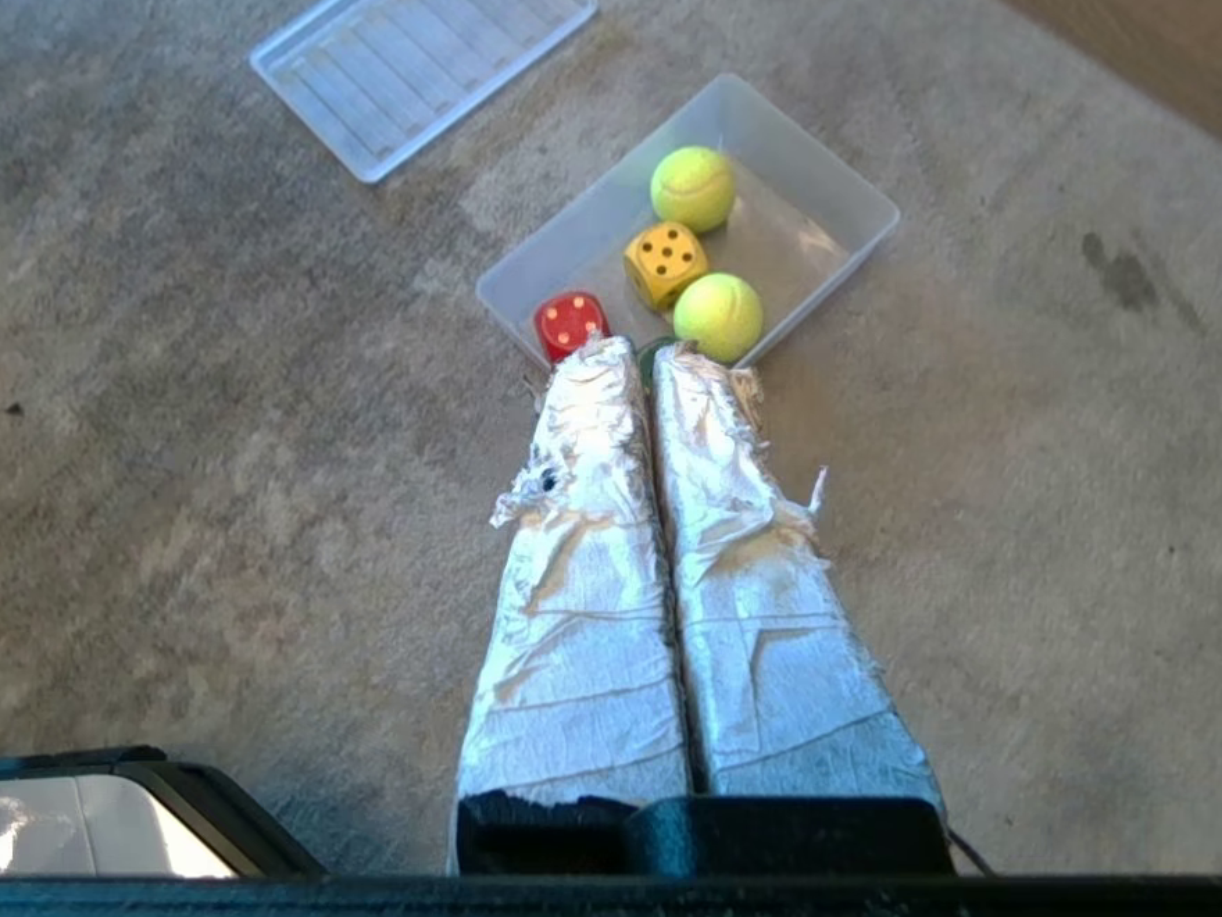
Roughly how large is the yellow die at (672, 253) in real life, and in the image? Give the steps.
Real size ≈ 6.0 cm
Endpoints: (637, 289), (692, 234)
Apparent size = sqrt((692 - 637)^2 + (289 - 234)^2) = 78 px
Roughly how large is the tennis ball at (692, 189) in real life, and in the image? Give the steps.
Real size ≈ 6.3 cm
Endpoints: (692, 146), (692, 229)
Apparent size = 229 - 146 = 83 px
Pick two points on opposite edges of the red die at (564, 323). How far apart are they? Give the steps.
Real size ≈ 5.1 cm
Endpoints: (540, 338), (599, 304)
Apparent size = sqrt((599 - 540)^2 + (338 - 304)^2) = 68 px
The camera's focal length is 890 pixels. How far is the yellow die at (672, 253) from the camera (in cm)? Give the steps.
Distance from the camera = focal length * real size / apparent size = 890 * 6.0 / 78 = 68.5 cm
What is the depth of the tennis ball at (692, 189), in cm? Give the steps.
Distance from the camera = focal length * real size / apparent size = 890 * 6.3 / 83 = 67.6 cm
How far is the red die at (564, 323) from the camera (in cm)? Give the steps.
Distance from the camera = focal length * real size / apparent size = 890 * 5.1 / 68 = 66.8 cm
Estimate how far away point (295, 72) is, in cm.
81.4
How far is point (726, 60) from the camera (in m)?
0.787
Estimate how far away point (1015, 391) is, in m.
0.679
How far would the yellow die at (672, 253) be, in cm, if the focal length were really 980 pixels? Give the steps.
Distance from the camera = focal length * real size / apparent size = 980 * 6.0 / 78 = 75.4 cm
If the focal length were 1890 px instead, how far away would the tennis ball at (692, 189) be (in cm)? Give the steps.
Distance from the camera = focal length * real size / apparent size = 1890 * 6.3 / 83 = 143.5 cm
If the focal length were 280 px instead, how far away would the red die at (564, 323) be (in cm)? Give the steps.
Distance from the camera = focal length * real size / apparent size = 280 * 5.1 / 68 = 21.0 cm
